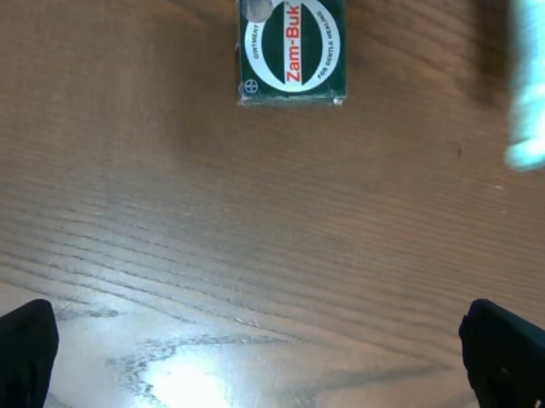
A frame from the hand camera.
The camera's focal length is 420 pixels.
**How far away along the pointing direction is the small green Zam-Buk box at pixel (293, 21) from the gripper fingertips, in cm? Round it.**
18 cm ahead.

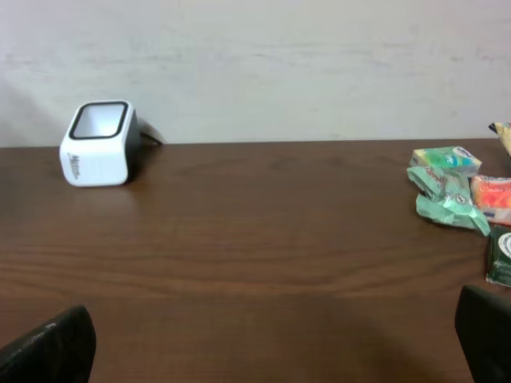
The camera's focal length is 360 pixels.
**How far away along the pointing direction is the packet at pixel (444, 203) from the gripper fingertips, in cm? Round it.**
27 cm ahead.

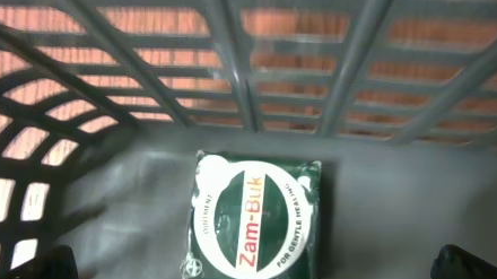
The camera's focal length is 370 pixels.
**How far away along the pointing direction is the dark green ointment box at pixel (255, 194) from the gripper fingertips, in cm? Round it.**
8 cm ahead.

